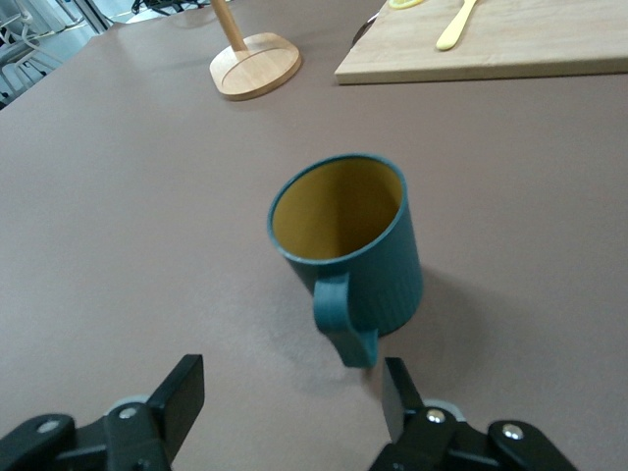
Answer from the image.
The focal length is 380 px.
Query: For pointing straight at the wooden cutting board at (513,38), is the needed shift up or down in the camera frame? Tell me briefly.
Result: Up, as the camera sees it.
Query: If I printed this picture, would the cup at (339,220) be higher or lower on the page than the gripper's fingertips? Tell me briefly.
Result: The cup at (339,220) is higher in the picture.
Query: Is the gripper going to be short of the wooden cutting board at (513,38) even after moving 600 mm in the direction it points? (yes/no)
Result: No.
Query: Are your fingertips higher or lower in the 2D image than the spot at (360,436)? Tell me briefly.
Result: The fingertips are higher in the 2D image.
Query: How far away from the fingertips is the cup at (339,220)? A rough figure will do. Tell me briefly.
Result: I'd put it at 138 mm.
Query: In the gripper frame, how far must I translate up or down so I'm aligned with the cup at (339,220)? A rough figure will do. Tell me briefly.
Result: The gripper should go 66 mm up.
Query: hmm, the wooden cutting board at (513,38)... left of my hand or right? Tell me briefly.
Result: My answer: right.
